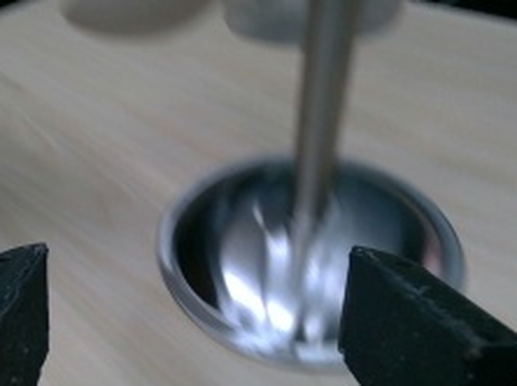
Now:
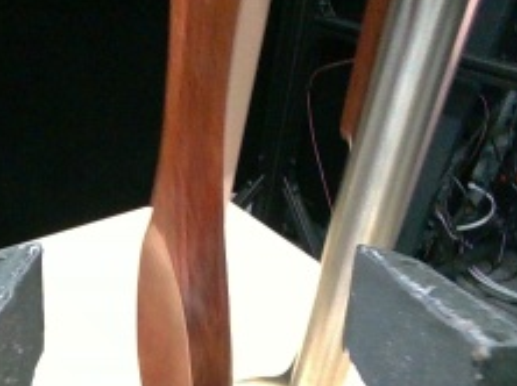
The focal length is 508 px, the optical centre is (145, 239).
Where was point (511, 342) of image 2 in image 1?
on the gripper
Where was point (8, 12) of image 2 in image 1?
out of view
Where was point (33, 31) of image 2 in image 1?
out of view
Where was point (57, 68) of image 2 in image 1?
out of view
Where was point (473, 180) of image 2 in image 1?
out of view
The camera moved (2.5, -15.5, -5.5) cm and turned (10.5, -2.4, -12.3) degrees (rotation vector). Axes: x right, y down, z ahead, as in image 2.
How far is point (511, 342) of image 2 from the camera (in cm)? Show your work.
Match in image 1: it moves with the camera, so can't triangulate
Estimated depth ≈ 6.5 cm
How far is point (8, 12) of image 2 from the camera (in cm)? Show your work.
Match in image 1: out of view, so can't triangulate
Estimated depth ≈ 102.2 cm
